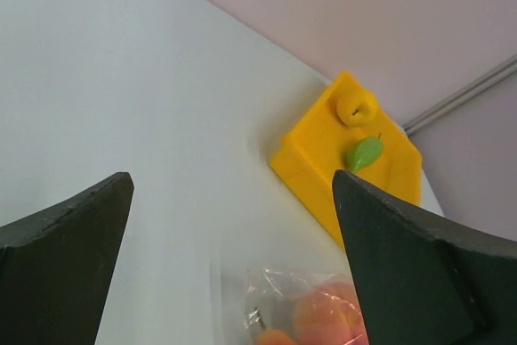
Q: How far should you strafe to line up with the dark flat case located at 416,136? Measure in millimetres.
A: Dark flat case not found
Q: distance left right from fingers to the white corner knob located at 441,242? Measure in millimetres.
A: White corner knob not visible
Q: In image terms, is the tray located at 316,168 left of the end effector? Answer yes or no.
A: No
